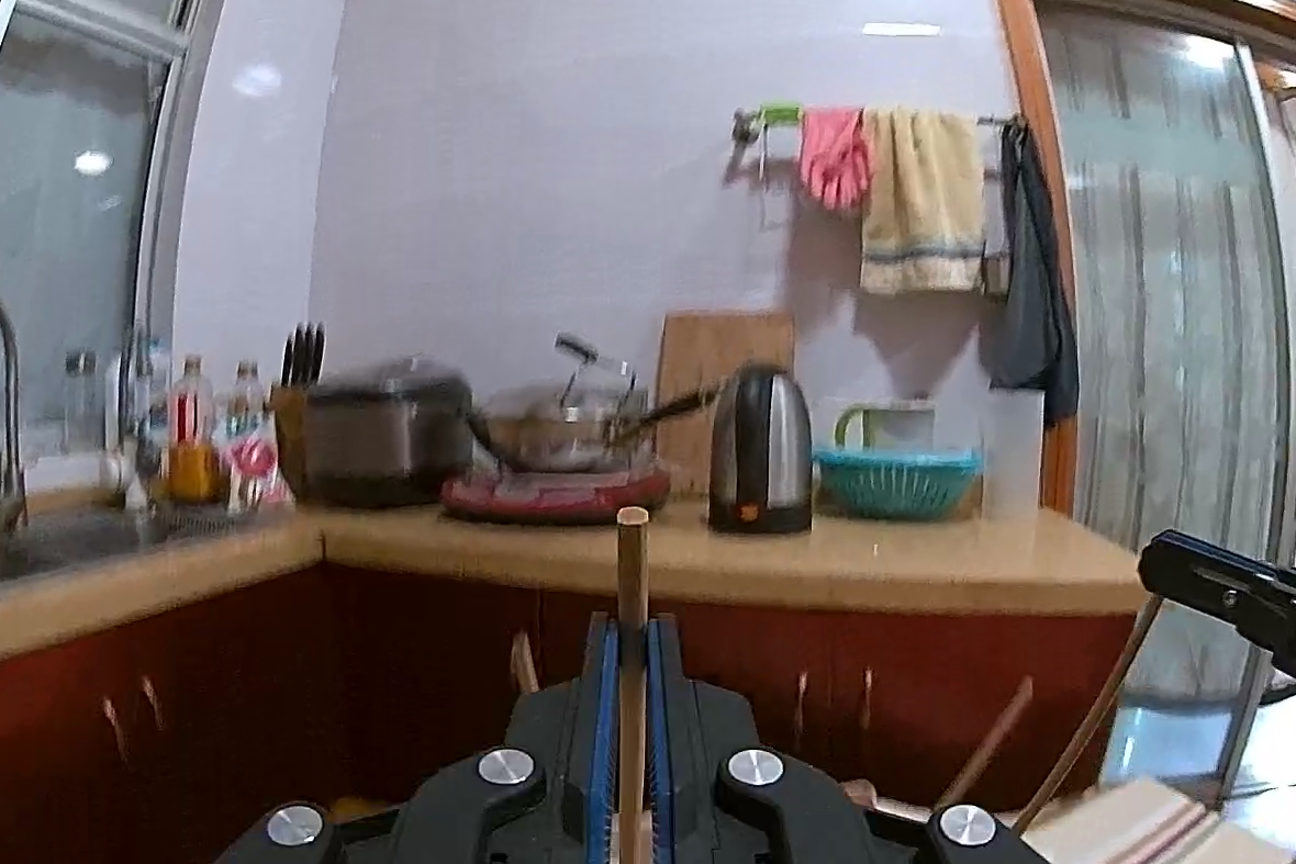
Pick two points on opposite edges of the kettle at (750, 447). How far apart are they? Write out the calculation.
Physical size ≈ 13.7 cm
Edge pixels: (712, 446), (811, 450)
Apparent size = √((811 − 712)² + (450 − 446)²) = 99 px
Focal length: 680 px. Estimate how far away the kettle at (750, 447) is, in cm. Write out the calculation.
Depth = focal length × physical size ÷ apparent size = 680 × 13.7 ÷ 99 = 94.1 cm
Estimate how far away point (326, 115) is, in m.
1.53
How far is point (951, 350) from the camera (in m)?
1.16
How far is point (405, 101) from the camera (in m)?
1.45
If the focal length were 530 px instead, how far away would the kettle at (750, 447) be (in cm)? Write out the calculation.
Depth = focal length × physical size ÷ apparent size = 530 × 13.7 ÷ 99 = 73.3 cm
